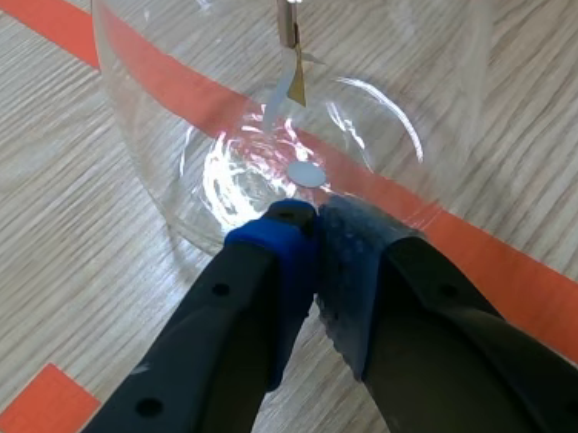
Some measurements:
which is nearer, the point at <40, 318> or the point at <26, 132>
the point at <40, 318>
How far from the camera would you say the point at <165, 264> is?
6.8 inches
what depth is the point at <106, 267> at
6.9 inches
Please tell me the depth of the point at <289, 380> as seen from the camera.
5.9 inches
